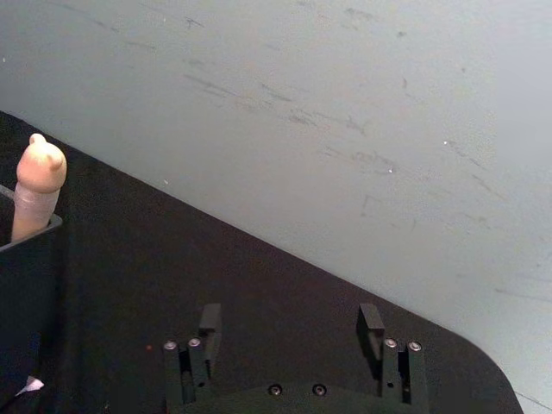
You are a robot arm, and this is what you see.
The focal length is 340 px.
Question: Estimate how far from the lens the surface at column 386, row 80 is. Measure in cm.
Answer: roughly 35.3 centimeters

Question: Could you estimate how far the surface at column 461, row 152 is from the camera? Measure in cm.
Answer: roughly 35.8 centimeters

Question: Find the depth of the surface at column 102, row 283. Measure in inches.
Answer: roughly 12.0 inches

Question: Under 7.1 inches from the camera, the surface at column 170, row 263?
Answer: nope

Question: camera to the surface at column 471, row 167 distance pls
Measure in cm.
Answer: roughly 36.0 centimeters

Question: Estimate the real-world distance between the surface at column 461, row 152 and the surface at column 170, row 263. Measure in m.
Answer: roughly 0.329 meters

